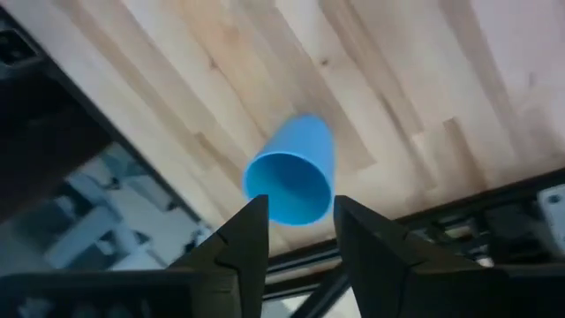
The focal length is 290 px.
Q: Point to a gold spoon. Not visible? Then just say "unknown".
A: unknown
Q: Please estimate how far the light blue cup at x=292, y=172 lies from pixel x=235, y=132. Not visible? Then just say "unknown".
A: 3.5 inches.
Q: Estimate the distance between the camera and pixel x=428, y=61.
A: 9.8 inches.
